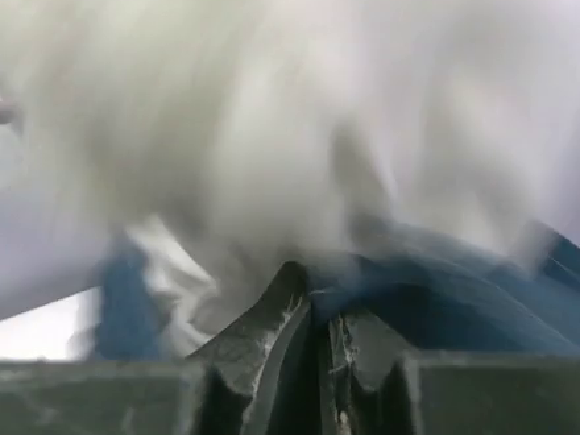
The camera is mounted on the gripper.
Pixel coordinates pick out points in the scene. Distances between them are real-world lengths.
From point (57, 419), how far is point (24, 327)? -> 870 millimeters.
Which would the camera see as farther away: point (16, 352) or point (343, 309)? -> Point (16, 352).
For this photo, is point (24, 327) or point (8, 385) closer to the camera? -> Point (8, 385).
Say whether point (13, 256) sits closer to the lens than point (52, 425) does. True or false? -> False.
